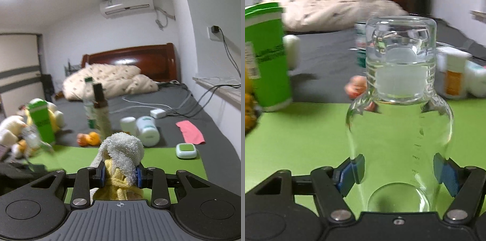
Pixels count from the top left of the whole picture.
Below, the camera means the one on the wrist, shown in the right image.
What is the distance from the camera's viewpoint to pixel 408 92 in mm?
81

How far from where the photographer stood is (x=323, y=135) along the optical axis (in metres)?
0.261

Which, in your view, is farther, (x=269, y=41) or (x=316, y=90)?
(x=316, y=90)

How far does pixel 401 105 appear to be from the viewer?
0.083 metres

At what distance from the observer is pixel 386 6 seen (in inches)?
39.17

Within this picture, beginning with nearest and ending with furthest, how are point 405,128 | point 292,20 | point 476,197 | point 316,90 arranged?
1. point 476,197
2. point 405,128
3. point 316,90
4. point 292,20

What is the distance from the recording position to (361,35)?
13.70 inches

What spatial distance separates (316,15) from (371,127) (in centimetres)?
96.4

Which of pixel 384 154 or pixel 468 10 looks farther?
pixel 468 10

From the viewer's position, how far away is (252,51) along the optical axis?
9.67 inches

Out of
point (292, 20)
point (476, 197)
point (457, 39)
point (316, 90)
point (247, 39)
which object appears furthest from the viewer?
point (292, 20)

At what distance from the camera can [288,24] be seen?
87.4 cm

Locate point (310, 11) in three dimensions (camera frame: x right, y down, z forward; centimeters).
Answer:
(-30.8, -55.5, 88.9)

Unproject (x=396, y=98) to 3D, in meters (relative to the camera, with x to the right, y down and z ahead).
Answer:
(0.013, -0.009, 0.082)

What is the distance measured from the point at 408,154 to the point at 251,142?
0.239 m

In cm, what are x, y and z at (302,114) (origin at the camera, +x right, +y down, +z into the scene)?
(-10.0, -0.9, 30.1)

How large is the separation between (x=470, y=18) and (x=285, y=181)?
3.702 feet

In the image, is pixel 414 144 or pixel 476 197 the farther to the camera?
pixel 414 144

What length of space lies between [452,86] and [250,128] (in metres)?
0.341

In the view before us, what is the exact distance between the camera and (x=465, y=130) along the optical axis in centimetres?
25.3

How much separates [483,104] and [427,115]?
28.2 centimetres

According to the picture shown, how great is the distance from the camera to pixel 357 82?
325mm
